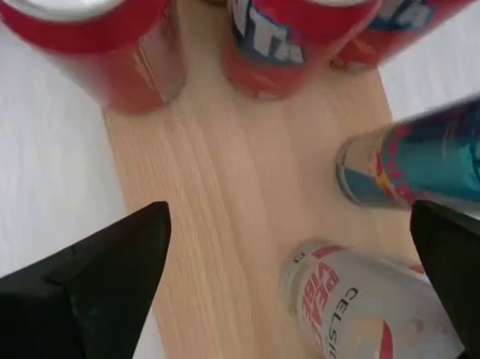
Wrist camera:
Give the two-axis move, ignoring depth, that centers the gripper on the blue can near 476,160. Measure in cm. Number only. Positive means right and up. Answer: [+6.6, +1.5]
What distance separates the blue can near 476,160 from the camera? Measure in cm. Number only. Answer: 12.1
